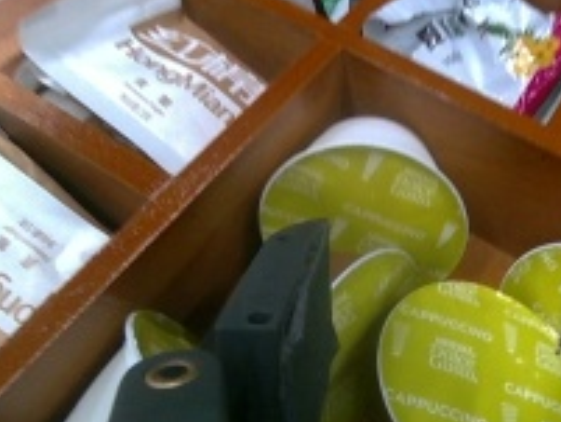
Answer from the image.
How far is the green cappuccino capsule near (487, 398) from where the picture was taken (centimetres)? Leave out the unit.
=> 11.8
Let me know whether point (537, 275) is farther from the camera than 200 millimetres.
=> no
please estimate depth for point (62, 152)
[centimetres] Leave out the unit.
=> 15.0
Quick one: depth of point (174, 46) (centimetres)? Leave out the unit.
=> 17.9
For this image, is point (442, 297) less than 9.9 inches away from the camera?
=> yes
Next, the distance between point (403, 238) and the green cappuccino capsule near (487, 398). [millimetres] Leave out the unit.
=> 46
